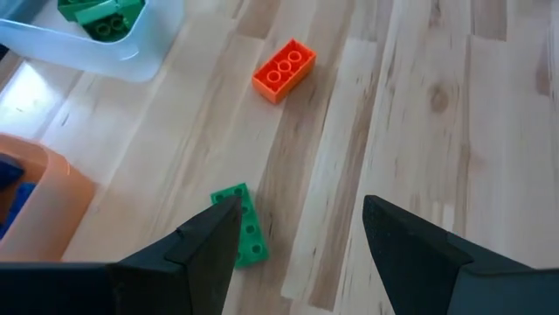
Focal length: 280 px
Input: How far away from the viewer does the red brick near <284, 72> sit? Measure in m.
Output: 0.277
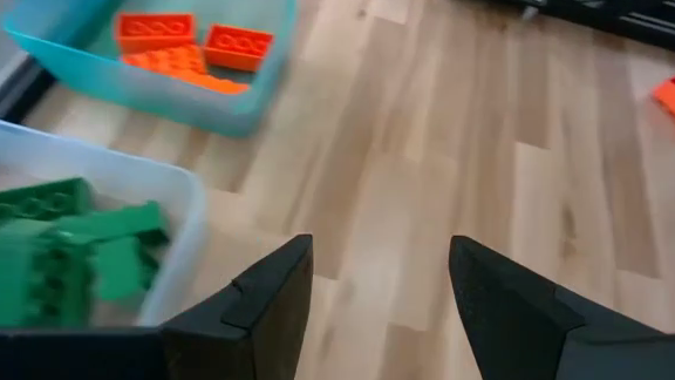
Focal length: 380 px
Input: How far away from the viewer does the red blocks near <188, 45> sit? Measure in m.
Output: 0.336
